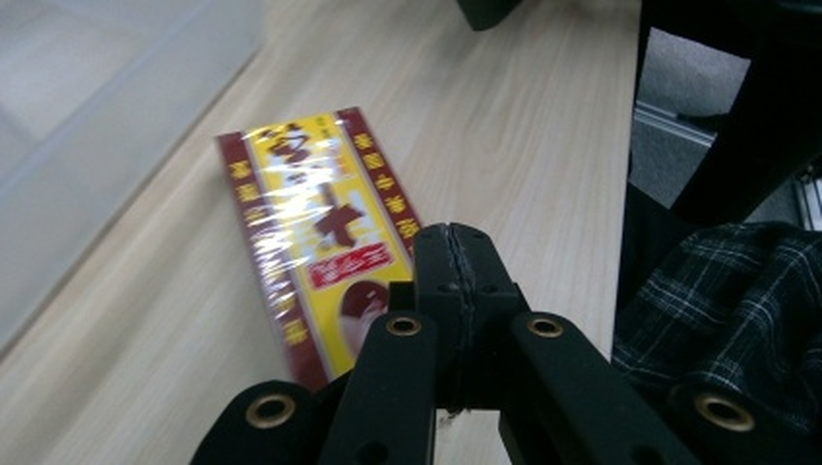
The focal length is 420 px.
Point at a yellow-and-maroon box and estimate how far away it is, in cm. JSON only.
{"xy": [330, 219], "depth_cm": 14.7}
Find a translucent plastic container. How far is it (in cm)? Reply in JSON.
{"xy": [125, 111], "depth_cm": 13.9}
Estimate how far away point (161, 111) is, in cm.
15.9
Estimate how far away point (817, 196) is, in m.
1.193
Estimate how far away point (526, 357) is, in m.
0.065
